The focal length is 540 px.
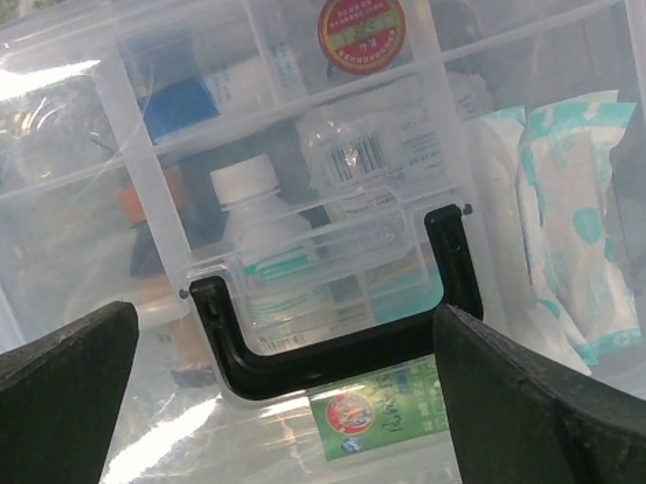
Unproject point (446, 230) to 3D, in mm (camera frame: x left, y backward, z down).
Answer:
(-34, -148, -3)

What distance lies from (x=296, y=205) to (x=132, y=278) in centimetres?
5.2

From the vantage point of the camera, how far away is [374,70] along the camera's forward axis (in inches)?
5.74

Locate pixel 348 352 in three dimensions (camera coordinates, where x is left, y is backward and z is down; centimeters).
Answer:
(-0.7, -15.5, 3.2)

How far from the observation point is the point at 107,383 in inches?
4.95

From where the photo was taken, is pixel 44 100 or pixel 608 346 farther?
pixel 608 346

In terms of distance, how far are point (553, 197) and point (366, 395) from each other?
8.1 cm

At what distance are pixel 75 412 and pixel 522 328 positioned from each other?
122 millimetres

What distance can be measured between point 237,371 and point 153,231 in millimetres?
47

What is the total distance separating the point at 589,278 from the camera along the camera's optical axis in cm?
16.3

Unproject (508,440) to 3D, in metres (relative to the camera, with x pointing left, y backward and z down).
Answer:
(-0.033, -0.097, 0.036)

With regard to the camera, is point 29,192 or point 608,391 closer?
point 608,391

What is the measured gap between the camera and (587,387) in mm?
89

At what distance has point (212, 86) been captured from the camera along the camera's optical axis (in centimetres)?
14.3

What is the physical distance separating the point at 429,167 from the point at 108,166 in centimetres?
8.9

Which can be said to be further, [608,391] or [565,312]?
[565,312]

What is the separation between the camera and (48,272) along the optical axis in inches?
6.03

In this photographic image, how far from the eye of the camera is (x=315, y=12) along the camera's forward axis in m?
0.142

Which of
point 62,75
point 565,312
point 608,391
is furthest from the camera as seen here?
point 565,312

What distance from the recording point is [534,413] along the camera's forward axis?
0.283ft

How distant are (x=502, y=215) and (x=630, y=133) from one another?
0.137ft

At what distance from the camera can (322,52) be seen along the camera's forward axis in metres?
0.144

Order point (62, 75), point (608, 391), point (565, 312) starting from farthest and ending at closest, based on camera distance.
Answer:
point (565, 312) → point (62, 75) → point (608, 391)
